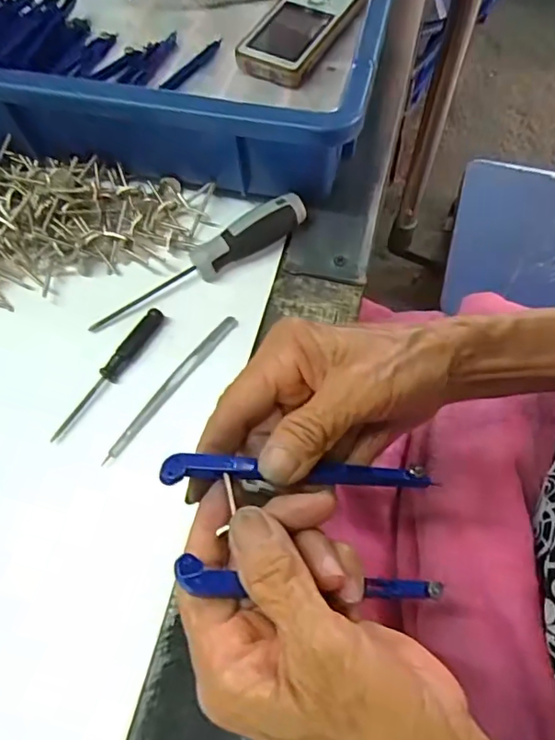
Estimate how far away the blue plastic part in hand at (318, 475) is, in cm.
22.3
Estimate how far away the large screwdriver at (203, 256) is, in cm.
32.1
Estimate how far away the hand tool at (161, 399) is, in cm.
29.7
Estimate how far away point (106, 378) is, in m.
0.296
